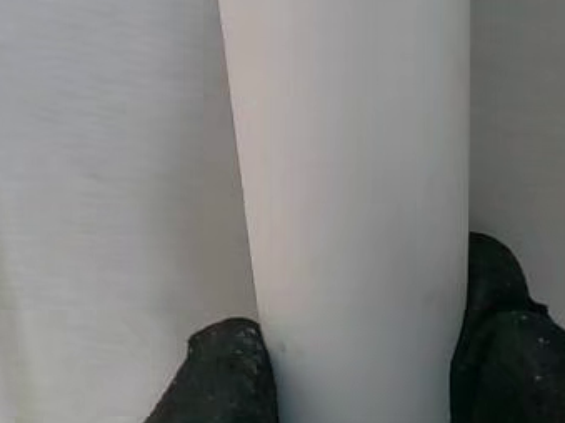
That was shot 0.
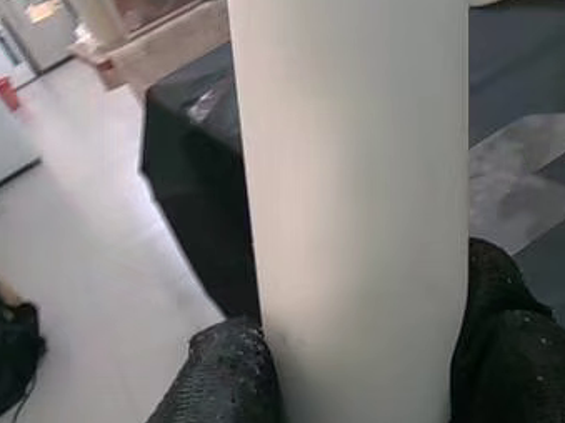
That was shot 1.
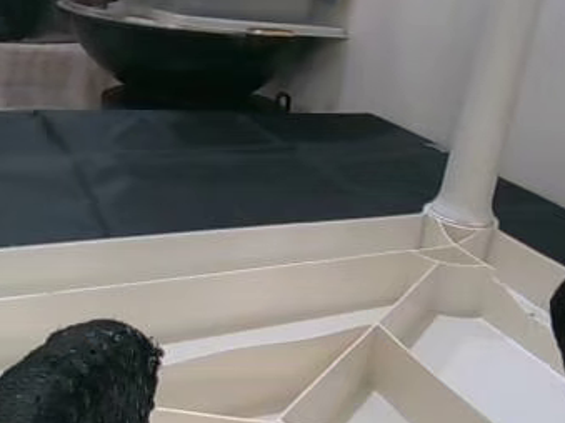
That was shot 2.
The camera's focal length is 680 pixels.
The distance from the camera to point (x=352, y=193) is 61.4 cm.
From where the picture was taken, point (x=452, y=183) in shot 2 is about 48.8 cm away.
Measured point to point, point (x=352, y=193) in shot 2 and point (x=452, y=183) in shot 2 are 14.0 cm apart.
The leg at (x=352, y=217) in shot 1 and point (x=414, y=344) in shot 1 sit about 1.7 cm from each other.
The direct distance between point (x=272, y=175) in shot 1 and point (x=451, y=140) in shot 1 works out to 2.1 cm.
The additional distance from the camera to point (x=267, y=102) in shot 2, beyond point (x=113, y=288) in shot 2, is 70.8 cm.
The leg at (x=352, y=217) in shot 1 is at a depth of 7.5 cm.
